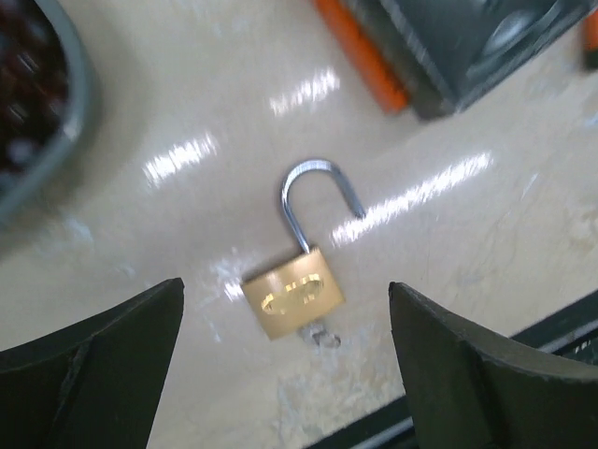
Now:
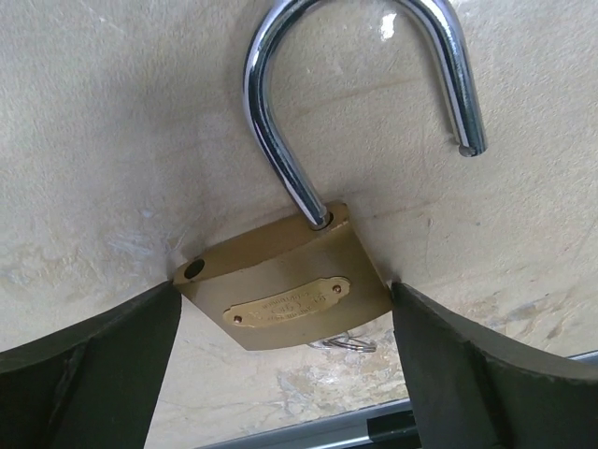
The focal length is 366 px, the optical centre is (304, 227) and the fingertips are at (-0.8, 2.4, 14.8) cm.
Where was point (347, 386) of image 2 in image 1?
[323, 400]
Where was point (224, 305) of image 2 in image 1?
[263, 296]
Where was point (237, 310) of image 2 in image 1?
[269, 299]
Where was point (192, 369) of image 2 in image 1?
[221, 379]
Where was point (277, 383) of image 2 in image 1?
[277, 394]
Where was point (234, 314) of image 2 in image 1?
[267, 303]
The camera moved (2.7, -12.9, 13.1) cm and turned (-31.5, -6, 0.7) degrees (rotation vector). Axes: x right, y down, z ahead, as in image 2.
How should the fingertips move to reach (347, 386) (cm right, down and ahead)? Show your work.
In image 1: (323, 400)
Lens distortion: small
Without the rotation = (323, 400) rotated by (31.5, 6, -0.7) degrees = (360, 187)
Shift in y = 187 - 386 = -199 px
Pixels from centre = 187 - 227 = -40 px
Depth = (focal length × move down - pixels from centre × move ahead) / shift = (366 × (-12.9) - (-40) × 13.1) / (-199) = (-4721.4 - (-524)) / (-199) = -4197.4 / (-199) = 21.1 cm
Right of the camera = (x - centre x) × depth / focal length = (347 - 304) × 21.1 / 366 = 2.5 cm
Down from the camera = (y - centre y) × depth / focal length = (386 - 227) × 21.1 / 366 = 9.2 cm
Offset = (right, down, depth) - fingertips = (2.5, 9.2, 21.1) - (-0.8, 2.4, 14.8) = (3.3, 6.8, 6.3) cm
Between the fingers? no
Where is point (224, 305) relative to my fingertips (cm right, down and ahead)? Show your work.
In image 1: (263, 296)
Lens distortion: small
Without the rotation = (263, 296) rotated by (31.5, 6, -0.7) degrees = (301, 88)
Shift in y = 88 - 305 = -217 px
Pixels from centre = 88 - 227 = -139 px
Depth = (focal length × move down - pixels from centre × move ahead) / shift = (366 × (-12.9) - (-139) × 13.1) / (-217) = (-4721.4 - (-1820.9)) / (-217) = -2900.5 / (-217) = 13.4 cm
Right of the camera = (x - centre x) × depth / focal length = (224 - 304) × 13.4 / 366 = -2.9 cm
Down from the camera = (y - centre y) × depth / focal length = (305 - 227) × 13.4 / 366 = 2.9 cm
Offset = (right, down, depth) - fingertips = (-2.9, 2.9, 13.4) - (-0.8, 2.4, 14.8) = (-2.1, 0.5, -1.4) cm
Between the fingers? maybe
